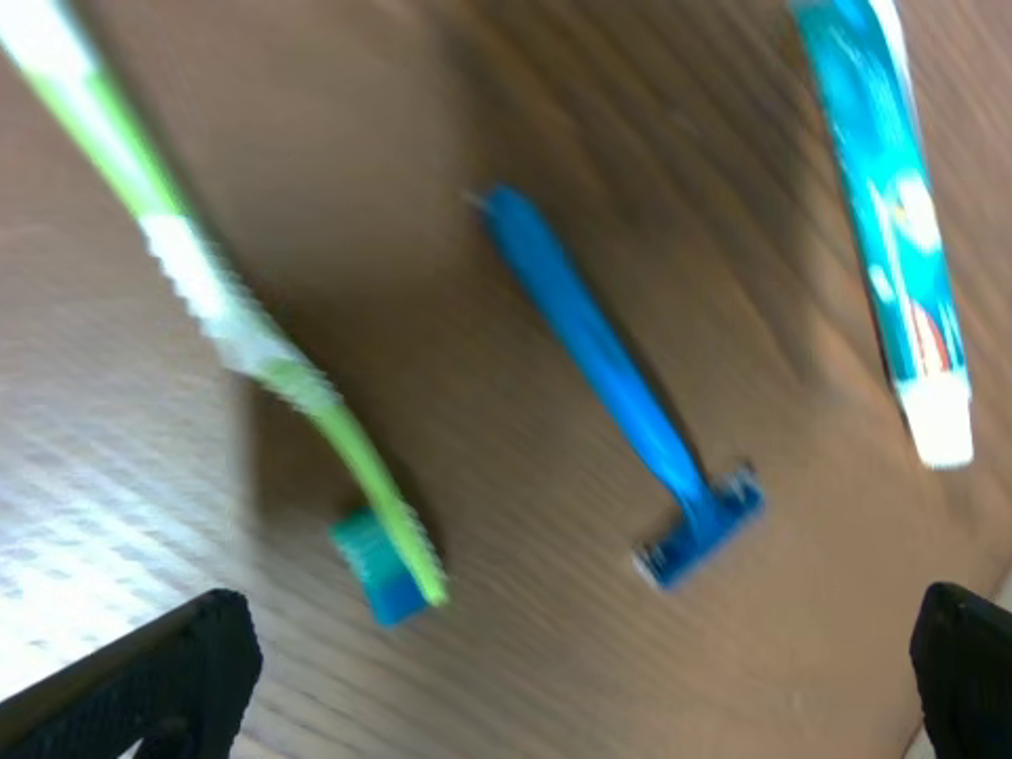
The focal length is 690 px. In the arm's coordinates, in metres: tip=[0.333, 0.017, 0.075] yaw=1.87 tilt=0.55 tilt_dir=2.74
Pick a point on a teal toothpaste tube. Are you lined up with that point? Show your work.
Teal toothpaste tube: at (842, 30)
Spot straight below the gripper: (439, 496)
Error right in the picture: about 0.114 m
Error up in the picture: about 0.131 m
Picture right, in the arm's axes = (cos(yaw), sin(yaw)) = (cos(1.87), sin(1.87)) = (-0.295, 0.956)
Picture up, in the arm's axes = (-sin(yaw), cos(yaw)) = (-0.956, -0.295)
Move = error right * picture right + error up * picture up = 0.114 * (-0.295, 0.956) + 0.131 * (-0.956, -0.295) = (-0.159, 0.070) m
New position = tip + move = (0.333, 0.017) + (-0.159, 0.070) = (0.174, 0.087) m
Length of the move = sqrt((-0.159)^2 + 0.070^2) = 0.174 m
Lined up (within 0.02 m)? 0.174 >= 0.02, so no
